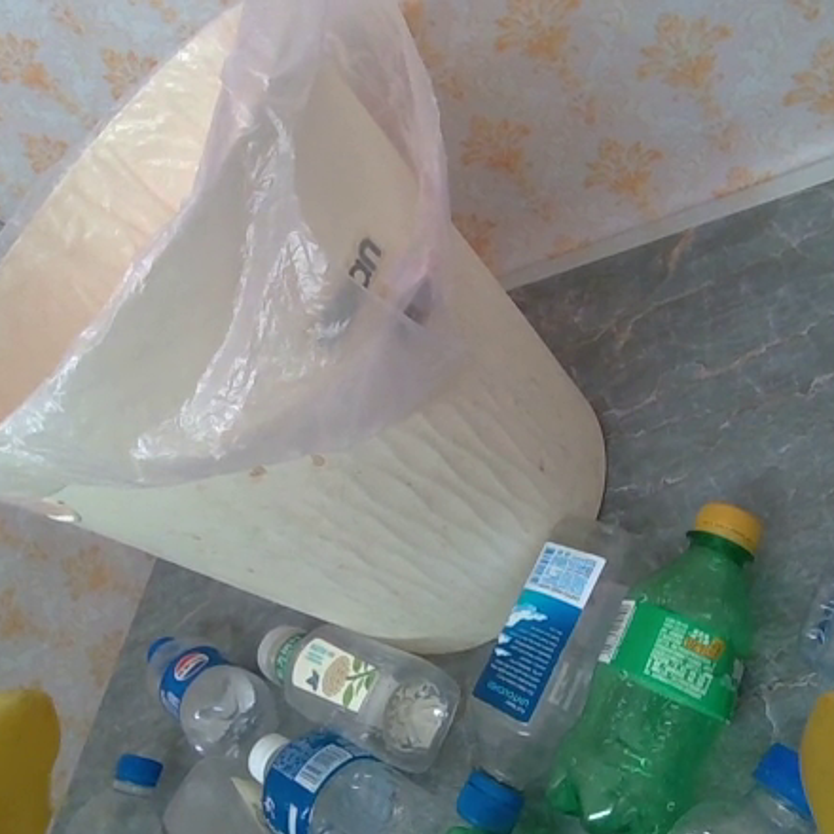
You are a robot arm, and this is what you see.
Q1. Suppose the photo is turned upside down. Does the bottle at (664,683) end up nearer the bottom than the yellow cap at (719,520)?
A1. No.

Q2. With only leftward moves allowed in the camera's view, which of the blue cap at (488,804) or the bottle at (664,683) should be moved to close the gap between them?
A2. The bottle.

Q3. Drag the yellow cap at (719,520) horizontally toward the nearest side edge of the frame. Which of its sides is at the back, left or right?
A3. Left.

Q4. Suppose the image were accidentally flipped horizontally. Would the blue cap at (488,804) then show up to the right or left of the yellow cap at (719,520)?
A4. Right.

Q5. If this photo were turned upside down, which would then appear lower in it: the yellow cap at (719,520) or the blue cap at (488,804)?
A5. The yellow cap.

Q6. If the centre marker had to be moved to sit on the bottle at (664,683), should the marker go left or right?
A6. Right.

